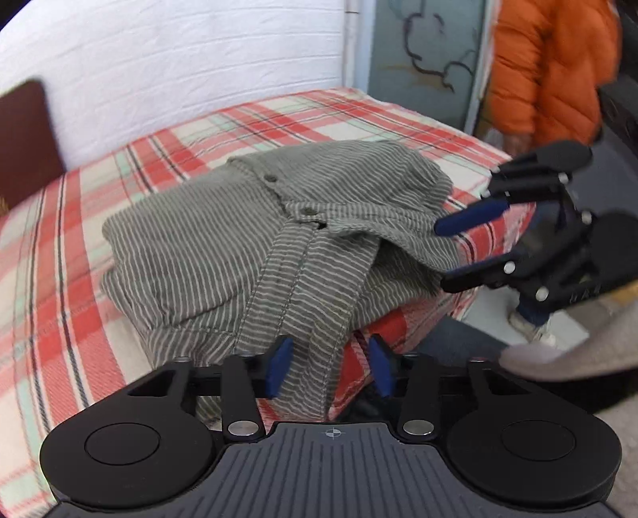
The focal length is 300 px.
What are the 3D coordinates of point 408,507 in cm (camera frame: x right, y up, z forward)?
(1.3, -3.8, 3.6)

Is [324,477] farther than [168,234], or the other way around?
[168,234]

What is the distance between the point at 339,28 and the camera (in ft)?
2.15

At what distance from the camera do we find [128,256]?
0.17 meters

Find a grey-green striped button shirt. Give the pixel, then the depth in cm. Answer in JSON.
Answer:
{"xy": [255, 247], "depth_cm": 18.7}

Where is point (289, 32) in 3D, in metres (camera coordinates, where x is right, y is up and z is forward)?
(-0.104, 0.616, 0.583)

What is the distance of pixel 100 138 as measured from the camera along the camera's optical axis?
45.0 cm

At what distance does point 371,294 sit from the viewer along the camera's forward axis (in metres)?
0.19

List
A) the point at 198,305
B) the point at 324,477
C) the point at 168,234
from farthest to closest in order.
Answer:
1. the point at 168,234
2. the point at 198,305
3. the point at 324,477

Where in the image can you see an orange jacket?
(550, 67)

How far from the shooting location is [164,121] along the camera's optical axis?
537 millimetres

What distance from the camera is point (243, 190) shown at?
0.23 m

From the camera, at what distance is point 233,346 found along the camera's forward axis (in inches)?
6.15

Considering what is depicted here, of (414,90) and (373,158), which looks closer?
(373,158)

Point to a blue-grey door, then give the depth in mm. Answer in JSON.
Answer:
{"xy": [422, 59], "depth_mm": 905}

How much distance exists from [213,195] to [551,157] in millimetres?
262

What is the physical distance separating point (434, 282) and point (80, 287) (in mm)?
329

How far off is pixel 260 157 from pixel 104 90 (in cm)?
49.8

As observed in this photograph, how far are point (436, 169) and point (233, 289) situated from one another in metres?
0.20

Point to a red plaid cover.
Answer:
(60, 279)

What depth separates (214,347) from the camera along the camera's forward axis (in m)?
0.15
